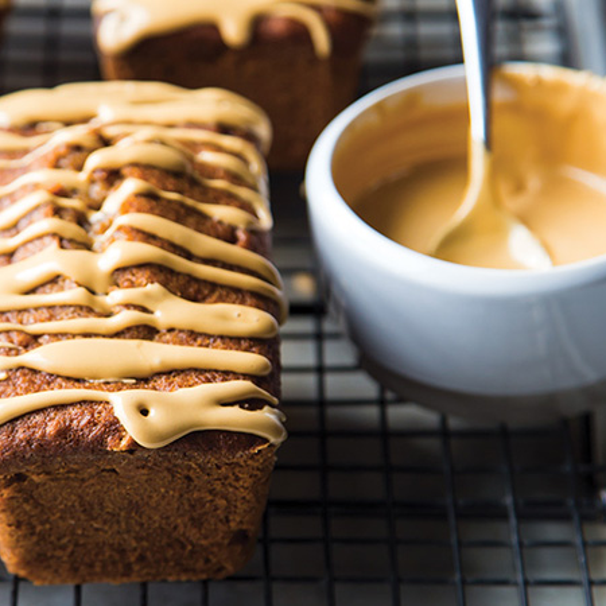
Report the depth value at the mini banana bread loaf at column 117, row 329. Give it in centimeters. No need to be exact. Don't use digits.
thirty-five centimetres
